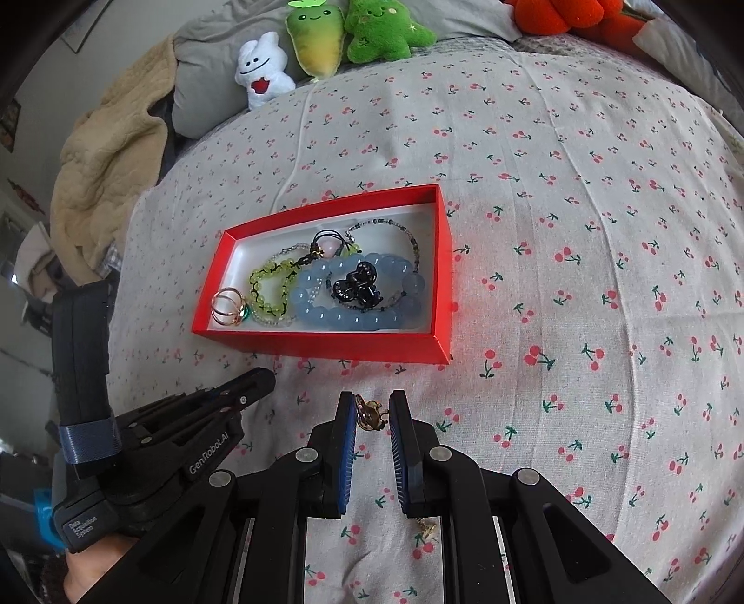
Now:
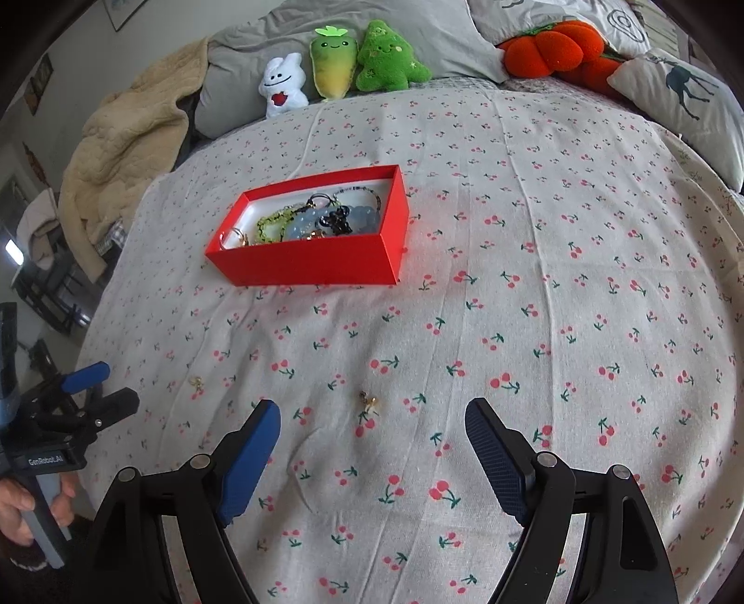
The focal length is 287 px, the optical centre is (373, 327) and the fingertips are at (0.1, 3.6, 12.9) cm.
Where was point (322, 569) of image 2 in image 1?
out of view
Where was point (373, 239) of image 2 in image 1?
[422, 337]
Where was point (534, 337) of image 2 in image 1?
[614, 438]
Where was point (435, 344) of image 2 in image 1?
[504, 459]
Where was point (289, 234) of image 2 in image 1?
[295, 303]
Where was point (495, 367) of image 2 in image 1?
[569, 481]
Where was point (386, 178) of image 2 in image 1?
[419, 203]
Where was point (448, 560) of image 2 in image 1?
out of view
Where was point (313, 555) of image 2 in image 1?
out of view
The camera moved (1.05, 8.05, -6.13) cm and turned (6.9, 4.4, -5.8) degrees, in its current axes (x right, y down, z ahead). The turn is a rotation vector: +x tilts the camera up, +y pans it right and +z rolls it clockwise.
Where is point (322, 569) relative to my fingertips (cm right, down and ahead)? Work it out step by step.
Same point in image 1: out of view, so can't triangulate
Estimated depth ~ 12.1 cm
Right of the camera ~ -3.0 cm
Down from the camera ~ 14.2 cm
From the fingertips = (right, down, depth) - fingertips = (-3.0, 14.2, 12.1) - (0.1, 3.6, 12.9) = (-3.1, 10.6, -0.8) cm
Between the fingers? no
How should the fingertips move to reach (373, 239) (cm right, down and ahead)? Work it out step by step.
Same point in image 1: (422, 337)
Lens distortion: small
With the camera's turn undone = (422, 337) rotated by (-6.9, -4.4, 5.8) degrees = (397, 375)
Parallax in y = 375 - 239 = 136 px
Pixels from centre = 375 - 327 = 48 px
Depth = (focal length * move down - pixels from centre * move ahead) / parallax = (287 * 8.05 - 48 * (-6.13)) / 136 = (2310.35 - (-294.24)) / 136 = 2604.59 / 136 = 19.2 cm
Right of the camera = (x - centre x) * depth / focal length = (373 - 373) * 19.2 / 287 = 0.0 cm
Down from the camera = (y - centre y) * depth / focal length = (239 - 327) * 19.2 / 287 = -5.9 cm
From the fingertips = (right, down, depth) - fingertips = (0.0, -5.9, 19.2) - (0.1, 3.6, 12.9) = (-0.1, -9.5, 6.3) cm
Between the fingers? no
